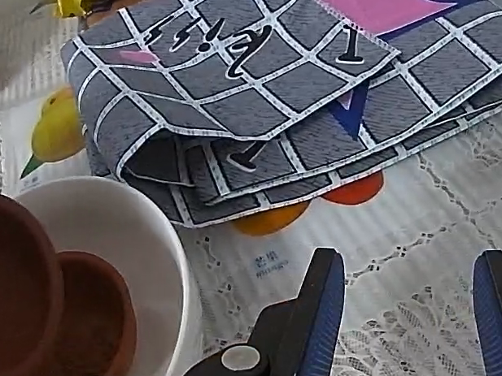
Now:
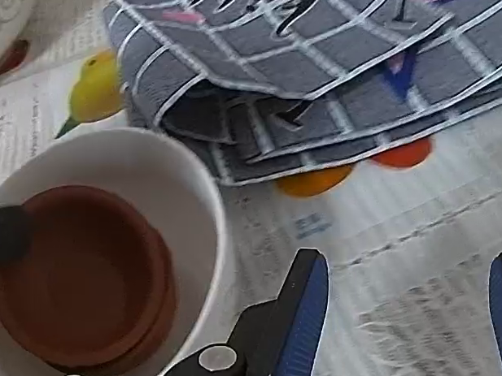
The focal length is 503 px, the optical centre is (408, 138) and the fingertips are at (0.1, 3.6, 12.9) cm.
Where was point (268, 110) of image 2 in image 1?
[223, 152]
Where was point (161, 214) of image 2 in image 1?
[123, 260]
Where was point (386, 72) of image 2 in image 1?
[337, 110]
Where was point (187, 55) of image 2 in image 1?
[144, 103]
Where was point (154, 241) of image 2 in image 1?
[120, 286]
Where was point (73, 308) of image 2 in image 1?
[46, 352]
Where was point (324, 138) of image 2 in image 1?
[278, 178]
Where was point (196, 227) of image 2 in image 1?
[158, 271]
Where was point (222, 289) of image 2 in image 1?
[191, 327]
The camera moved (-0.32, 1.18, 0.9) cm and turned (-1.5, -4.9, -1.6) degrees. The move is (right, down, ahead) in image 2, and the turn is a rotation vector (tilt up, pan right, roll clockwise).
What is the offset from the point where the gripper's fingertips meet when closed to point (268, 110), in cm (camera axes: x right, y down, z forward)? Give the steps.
Same point in image 1: (223, 152)
Lens distortion: small
With the camera's turn undone = (223, 152) rotated by (1.5, 4.9, 1.6) degrees = (270, 134)
Parallax in y = 134 - 110 = 24 px
Pixels from centre = 134 - 138 = -4 px
Depth = (focal length × move down - pixels from centre × move ahead) / parallax = (503 × 1.18 - (-4) × 0.9) / 24 = (593.54 - (-3.6)) / 24 = 597.14 / 24 = 24.9 cm
Right of the camera ≈ -7.1 cm
Down from the camera ≈ -1.4 cm
From the fingertips = (right, down, depth) - fingertips = (-7.1, -1.4, 24.9) - (0.1, 3.6, 12.9) = (-7.2, -5.0, 12.0) cm
Would the fingertips close on that exact spot? no
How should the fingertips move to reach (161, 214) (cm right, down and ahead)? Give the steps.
Same point in image 1: (123, 260)
Lens distortion: too large to triangulate
Depth ≈ 18.6 cm
Right of the camera ≈ -10.1 cm
Down from the camera ≈ 3.1 cm
From the fingertips = (right, down, depth) - fingertips = (-10.1, 3.1, 18.6) - (0.1, 3.6, 12.9) = (-10.2, -0.5, 5.7) cm
Would the fingertips close on that exact spot? no
